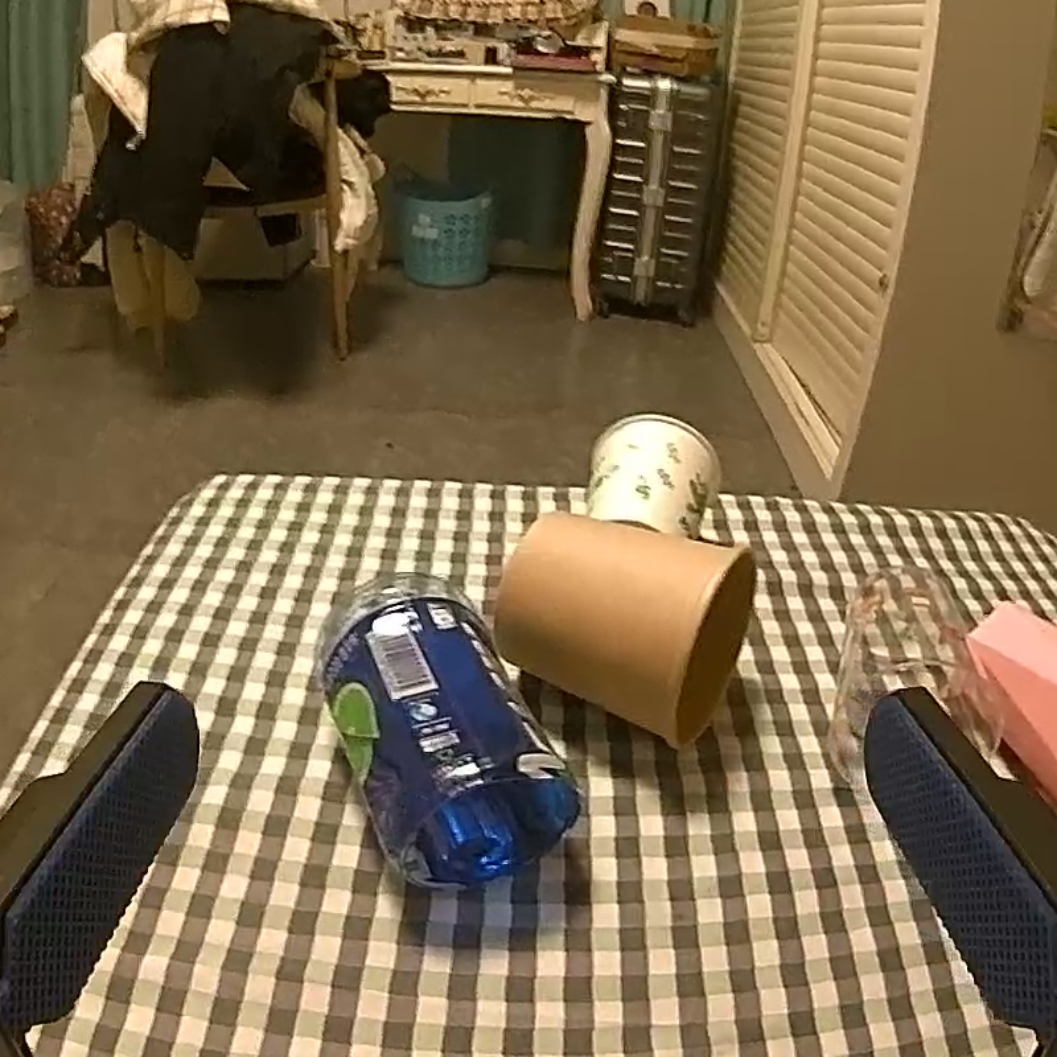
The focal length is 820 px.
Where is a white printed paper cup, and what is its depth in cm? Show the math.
Pixel: (650, 476)
Edge pixels: (591, 458), (717, 484)
Size in the image = √((717 - 591)² + (484 - 458)²) = 129 px
Physical size ≈ 6.8 cm
Distance from the camera = focal length · physical size / size in the image = 820 · 6.8 / 129 = 43.2 cm
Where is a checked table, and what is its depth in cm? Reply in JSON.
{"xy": [562, 1011], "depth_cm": 21.8}
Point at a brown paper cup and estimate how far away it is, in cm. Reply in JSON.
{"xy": [628, 641], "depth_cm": 29.7}
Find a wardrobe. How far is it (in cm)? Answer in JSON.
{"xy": [879, 86], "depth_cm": 126.5}
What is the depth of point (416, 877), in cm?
24.5
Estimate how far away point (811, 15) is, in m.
1.57
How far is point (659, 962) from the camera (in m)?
0.23
